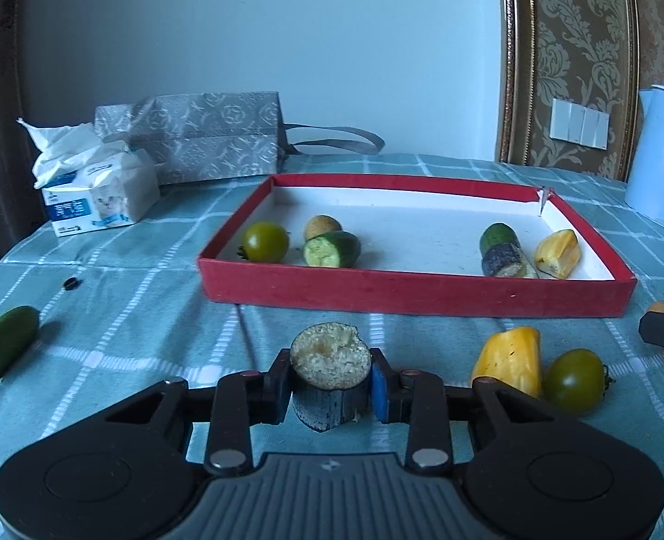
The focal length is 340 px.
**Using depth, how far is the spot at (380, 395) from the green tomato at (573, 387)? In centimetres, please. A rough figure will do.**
10 cm.

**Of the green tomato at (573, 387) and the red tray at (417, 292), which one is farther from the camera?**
The red tray.

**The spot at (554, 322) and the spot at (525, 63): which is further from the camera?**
The spot at (525, 63).

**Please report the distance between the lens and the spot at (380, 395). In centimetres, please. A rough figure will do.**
11 cm.

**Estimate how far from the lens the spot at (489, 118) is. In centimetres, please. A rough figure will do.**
63 cm.

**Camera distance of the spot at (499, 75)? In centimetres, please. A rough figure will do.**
56 cm.

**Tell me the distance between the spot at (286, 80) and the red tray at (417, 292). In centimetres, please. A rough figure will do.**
63 cm.

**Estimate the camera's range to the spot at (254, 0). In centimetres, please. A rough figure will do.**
56 cm.

